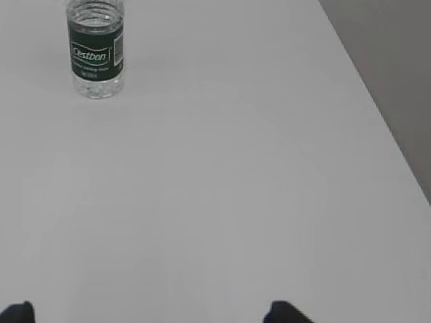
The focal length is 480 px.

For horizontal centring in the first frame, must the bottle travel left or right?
right
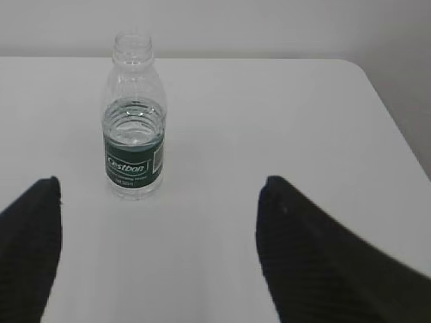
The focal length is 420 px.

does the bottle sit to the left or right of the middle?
left
